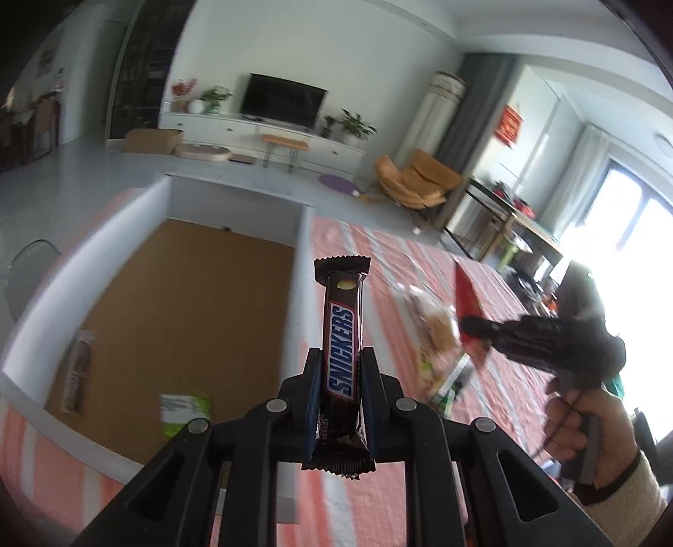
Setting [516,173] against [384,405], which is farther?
[516,173]

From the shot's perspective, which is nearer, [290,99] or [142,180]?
[142,180]

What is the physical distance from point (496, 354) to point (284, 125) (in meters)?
2.845

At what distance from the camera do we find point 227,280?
0.410m

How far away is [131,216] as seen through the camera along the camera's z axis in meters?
0.313

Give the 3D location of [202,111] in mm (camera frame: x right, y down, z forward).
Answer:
(-1496, -1918, 2007)

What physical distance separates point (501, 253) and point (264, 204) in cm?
223.1

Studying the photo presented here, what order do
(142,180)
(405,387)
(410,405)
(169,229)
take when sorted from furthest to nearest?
1. (142,180)
2. (169,229)
3. (405,387)
4. (410,405)

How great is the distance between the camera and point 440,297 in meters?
0.631

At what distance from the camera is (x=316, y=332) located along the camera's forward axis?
40.2 centimetres

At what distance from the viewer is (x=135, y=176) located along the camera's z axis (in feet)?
4.936

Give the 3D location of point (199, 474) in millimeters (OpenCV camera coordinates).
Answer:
(-38, 49, 48)

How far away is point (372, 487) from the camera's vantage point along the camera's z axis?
0.245m

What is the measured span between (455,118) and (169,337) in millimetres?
3162

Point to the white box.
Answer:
(294,295)

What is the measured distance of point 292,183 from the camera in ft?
7.255

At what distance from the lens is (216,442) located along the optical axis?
63 mm

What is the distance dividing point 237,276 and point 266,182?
1.928 metres
